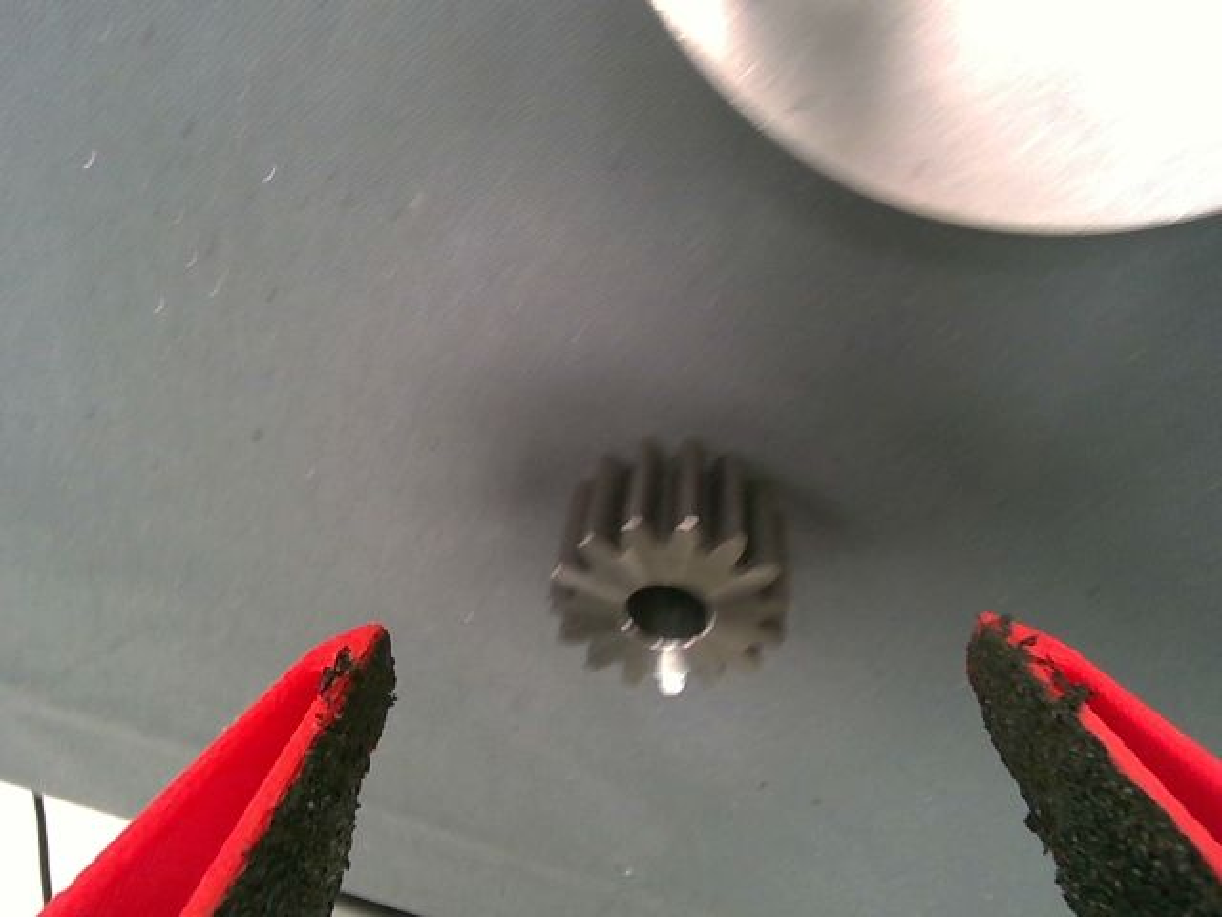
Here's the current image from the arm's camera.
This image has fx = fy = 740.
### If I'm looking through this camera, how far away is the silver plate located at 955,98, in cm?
9.2 centimeters.

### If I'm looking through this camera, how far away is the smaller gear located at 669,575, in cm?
12.1 centimeters.

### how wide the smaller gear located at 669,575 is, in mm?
Probably around 39 millimeters.

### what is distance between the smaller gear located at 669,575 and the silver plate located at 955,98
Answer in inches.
3.1 inches or so.

